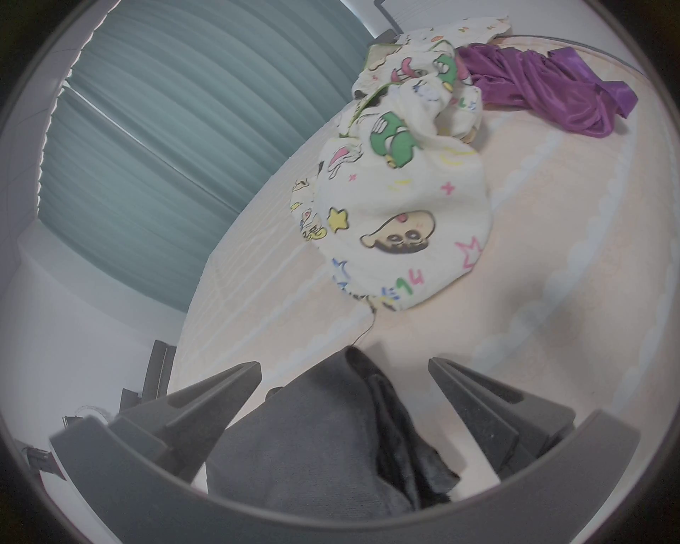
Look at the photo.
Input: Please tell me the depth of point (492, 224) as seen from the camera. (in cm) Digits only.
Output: 10.8
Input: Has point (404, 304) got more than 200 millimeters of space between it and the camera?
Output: No.
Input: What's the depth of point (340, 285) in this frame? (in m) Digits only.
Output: 0.149
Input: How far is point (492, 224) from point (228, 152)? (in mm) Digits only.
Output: 1559
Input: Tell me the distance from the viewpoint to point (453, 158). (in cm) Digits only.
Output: 9.8
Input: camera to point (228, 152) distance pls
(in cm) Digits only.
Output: 105.6
